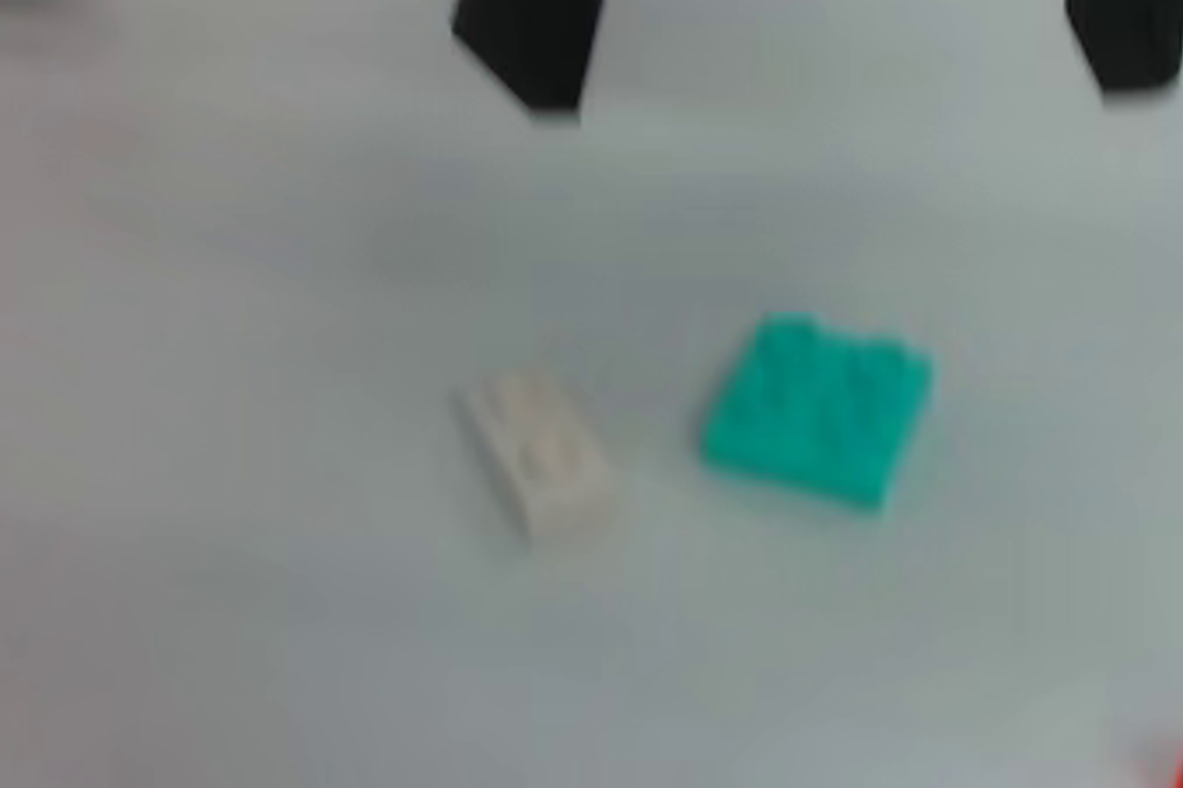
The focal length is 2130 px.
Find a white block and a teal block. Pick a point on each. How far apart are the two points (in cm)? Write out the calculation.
White block: at (544, 453), depth ≈ 33.9 cm
Teal block: at (813, 411), depth ≈ 34.7 cm
Offset across the image ≈ 4.4 cm
Depth offset = 34.7 - 33.9 = 0.8 cm
Distance = √(offset across the image² + depth offset²) = √(4.4² + 0.8²) = 4.5 cm
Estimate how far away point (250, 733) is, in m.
0.307
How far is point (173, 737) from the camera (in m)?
0.306
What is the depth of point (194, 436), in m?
0.348
